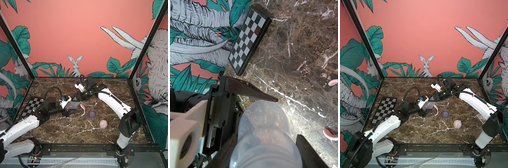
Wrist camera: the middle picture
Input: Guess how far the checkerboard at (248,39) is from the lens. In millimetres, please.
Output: about 435 mm
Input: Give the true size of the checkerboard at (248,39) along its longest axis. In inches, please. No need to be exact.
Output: about 11 in
